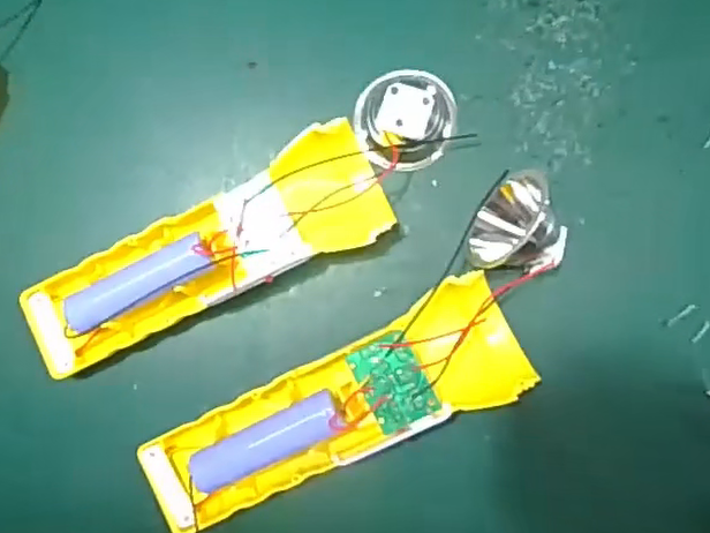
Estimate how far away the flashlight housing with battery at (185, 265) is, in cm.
30.8
